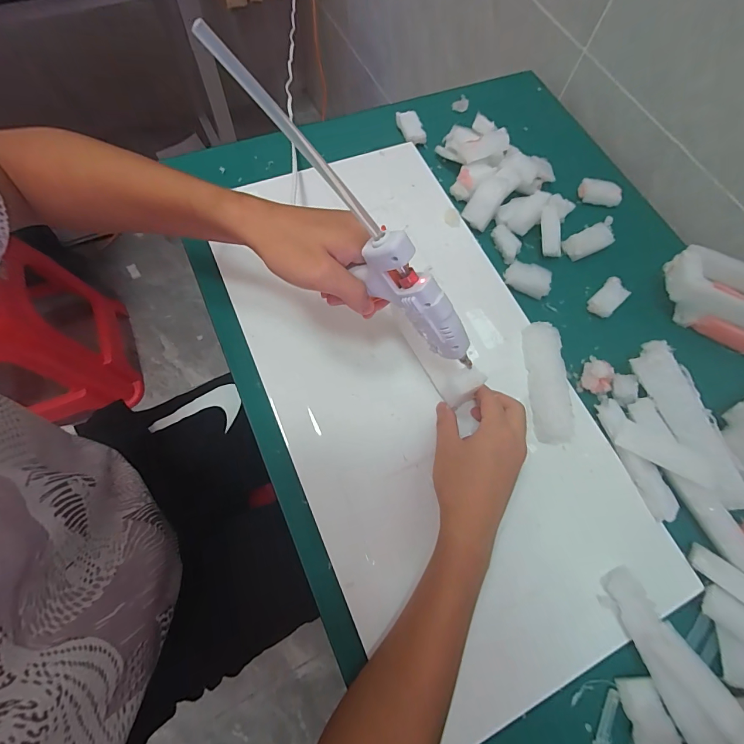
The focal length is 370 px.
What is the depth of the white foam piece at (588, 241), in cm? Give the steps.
Endpoints: (563, 252), (611, 228)
True size ≈ 6.9 cm
Apparent size = √((611 - 563)² + (252 - 228)²) = 54 px
Depth = focal length · true size / apparent size = 370 · 6.9 / 54 = 47.3 cm
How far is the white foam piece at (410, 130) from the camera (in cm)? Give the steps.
Endpoints: (403, 112), (418, 145)
True size ≈ 5.1 cm
Apparent size = √((418 - 403)² + (145 - 112)²) = 36 px
Depth = focal length · true size / apparent size = 370 · 5.1 / 36 = 52.4 cm
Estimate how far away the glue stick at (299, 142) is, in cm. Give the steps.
Endpoints: (193, 22), (382, 237)
True size ≈ 16.7 cm
Apparent size = √((382 - 193)² + (237 - 22)²) = 286 px
Depth = focal length · true size / apparent size = 370 · 16.7 / 286 = 21.6 cm
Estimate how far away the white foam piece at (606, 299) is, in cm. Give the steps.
Endpoints: (620, 279), (589, 313)
True size ≈ 5.5 cm
Apparent size = √((620 - 589)² + (313 - 279)²) = 46 px
Depth = focal length · true size / apparent size = 370 · 5.5 / 46 = 44.2 cm
